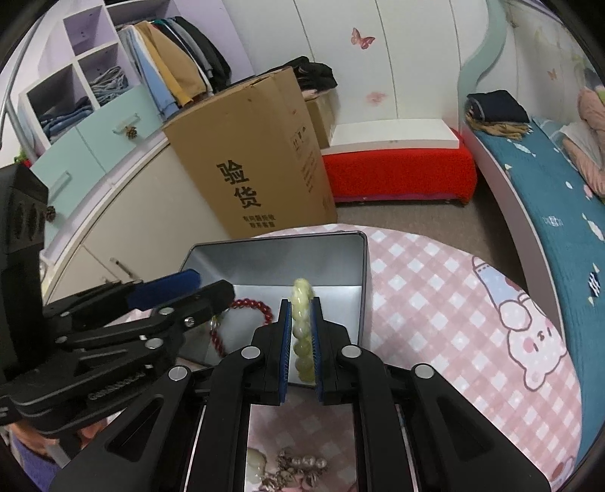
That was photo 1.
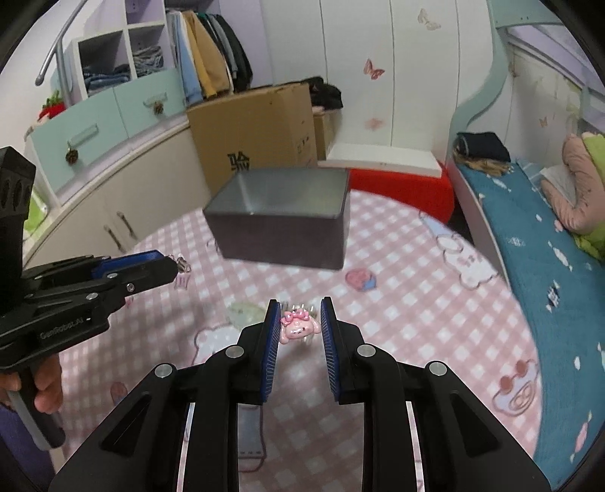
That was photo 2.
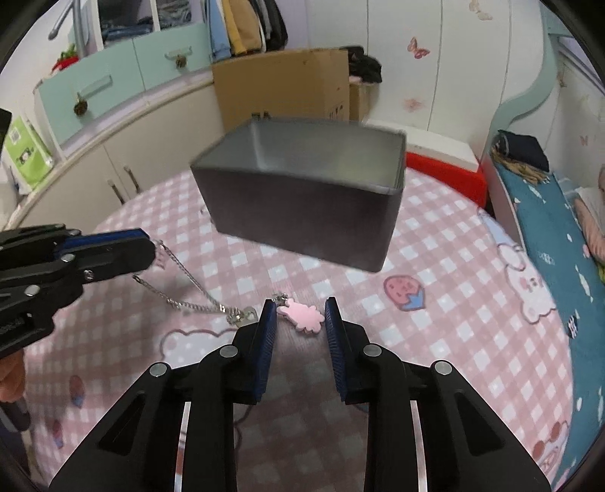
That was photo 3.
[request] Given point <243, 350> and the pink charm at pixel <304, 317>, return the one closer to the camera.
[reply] point <243, 350>
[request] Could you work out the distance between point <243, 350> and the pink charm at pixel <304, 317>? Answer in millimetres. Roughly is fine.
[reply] 58
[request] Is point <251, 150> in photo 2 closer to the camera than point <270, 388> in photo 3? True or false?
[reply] false
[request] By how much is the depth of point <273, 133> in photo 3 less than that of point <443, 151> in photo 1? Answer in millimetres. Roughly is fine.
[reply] 658
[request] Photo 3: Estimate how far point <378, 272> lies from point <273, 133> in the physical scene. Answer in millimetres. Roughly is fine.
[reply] 159
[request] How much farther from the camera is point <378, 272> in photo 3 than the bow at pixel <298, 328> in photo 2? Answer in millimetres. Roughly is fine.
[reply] 41
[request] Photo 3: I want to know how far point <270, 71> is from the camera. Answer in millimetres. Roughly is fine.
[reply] 600
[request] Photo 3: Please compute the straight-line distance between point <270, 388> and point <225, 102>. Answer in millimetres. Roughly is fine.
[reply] 984
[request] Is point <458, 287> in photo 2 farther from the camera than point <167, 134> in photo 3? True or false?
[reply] false
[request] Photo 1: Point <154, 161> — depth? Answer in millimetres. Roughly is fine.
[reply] 707
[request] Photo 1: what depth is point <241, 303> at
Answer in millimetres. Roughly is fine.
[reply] 216
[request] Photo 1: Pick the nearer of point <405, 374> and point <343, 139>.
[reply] point <405, 374>
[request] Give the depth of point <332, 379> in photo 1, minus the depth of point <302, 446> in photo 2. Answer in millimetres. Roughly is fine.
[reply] -55
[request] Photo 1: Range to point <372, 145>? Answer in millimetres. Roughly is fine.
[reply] 1000
